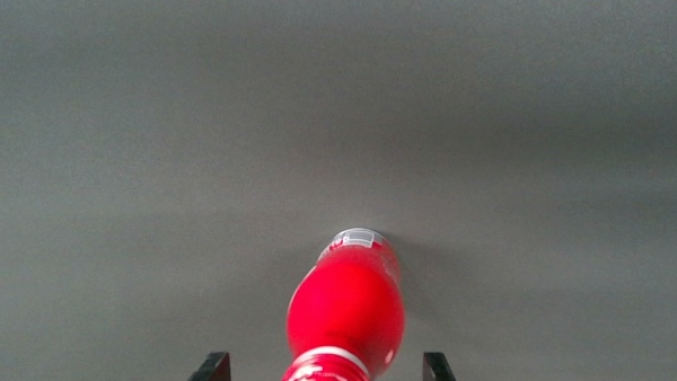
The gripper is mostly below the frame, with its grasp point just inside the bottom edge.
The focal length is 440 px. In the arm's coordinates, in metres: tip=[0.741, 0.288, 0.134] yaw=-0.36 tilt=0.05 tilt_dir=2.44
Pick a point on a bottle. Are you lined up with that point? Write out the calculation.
Bottle: at (346, 319)
Spot straight below the gripper: (320, 368)
Offset right in the picture ≈ 0.010 m
Offset up in the picture ≈ 0.020 m
Picture right, in the arm's axes = (cos(yaw), sin(yaw)) = (cos(-0.36), sin(-0.36)) = (0.936, -0.352)
Picture up, in the arm's axes = (-sin(yaw), cos(yaw)) = (0.352, 0.936)
Move = offset right · picture right + offset up · picture up = 0.010 · (0.936, -0.352) + 0.020 · (0.352, 0.936) = (0.016, 0.015) m
Goal = tip + move = (0.741, 0.288) + (0.016, 0.015) = (0.757, 0.303) m
Distance to move = √(0.016² + 0.015²) = 0.022 m
Lined up (within 0.02 m)? 0.022 ≥ 0.02, so no
